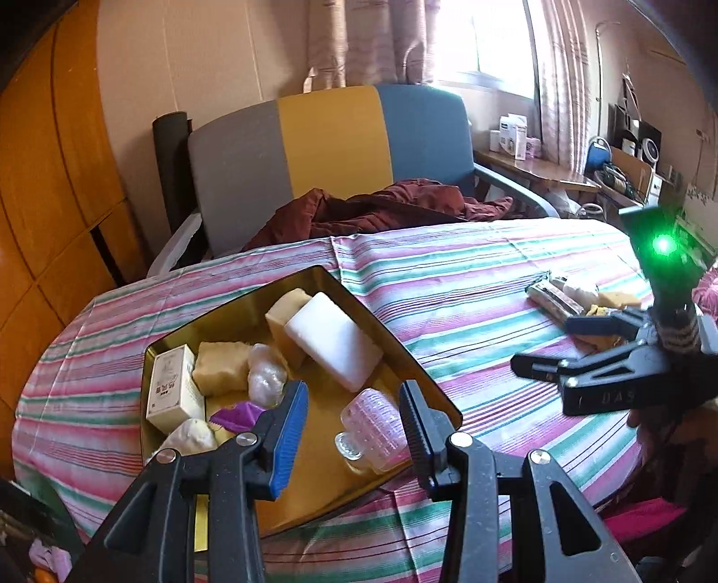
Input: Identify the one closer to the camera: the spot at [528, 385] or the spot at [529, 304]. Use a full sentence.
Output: The spot at [528, 385] and the spot at [529, 304] differ in depth, and the closer of them is the spot at [528, 385].
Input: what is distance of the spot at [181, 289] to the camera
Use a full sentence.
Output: In camera coordinates, the spot at [181, 289] has a depth of 48.1 centimetres.
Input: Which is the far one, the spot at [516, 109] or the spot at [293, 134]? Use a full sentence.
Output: Ranking the spot at [516, 109] and the spot at [293, 134] by depth, the farther comes out as the spot at [516, 109].
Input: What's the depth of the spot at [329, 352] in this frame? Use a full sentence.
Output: The camera is separated from the spot at [329, 352] by 26.7 centimetres.
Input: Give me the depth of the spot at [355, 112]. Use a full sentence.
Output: In this image, the depth of the spot at [355, 112] is roughly 81.6 centimetres.
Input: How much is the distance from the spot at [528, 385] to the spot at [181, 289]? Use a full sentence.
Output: As the crow flies, the spot at [528, 385] to the spot at [181, 289] is 59.7 centimetres.
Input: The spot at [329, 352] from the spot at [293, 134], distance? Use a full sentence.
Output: The distance of the spot at [329, 352] from the spot at [293, 134] is about 90.4 centimetres.
